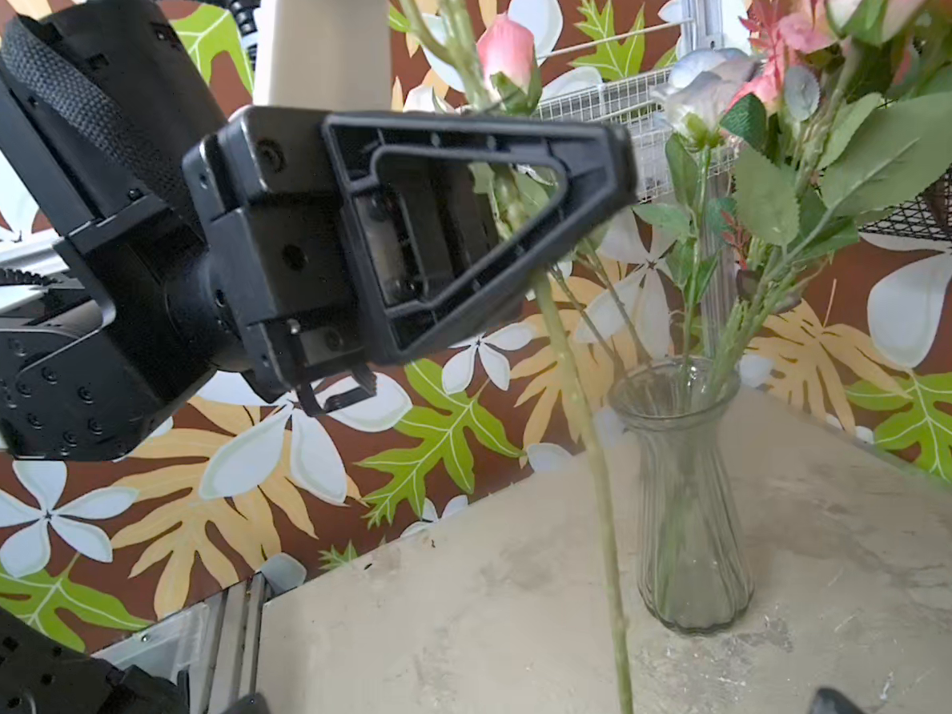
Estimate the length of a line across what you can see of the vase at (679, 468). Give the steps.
Real size ~ 22.6 cm
Edges: (672, 359), (690, 633)
Apparent size = sqrt((690 - 672)**2 + (633 - 359)**2) = 275 px
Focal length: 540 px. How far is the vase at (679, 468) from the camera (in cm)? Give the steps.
Distance = focal length * real size / apparent size = 540 * 22.6 / 275 = 44.4 cm
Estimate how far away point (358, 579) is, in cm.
65.4
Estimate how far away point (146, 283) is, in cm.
21.5
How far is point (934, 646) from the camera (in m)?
0.422
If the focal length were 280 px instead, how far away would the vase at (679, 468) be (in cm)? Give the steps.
Distance = focal length * real size / apparent size = 280 * 22.6 / 275 = 23.0 cm
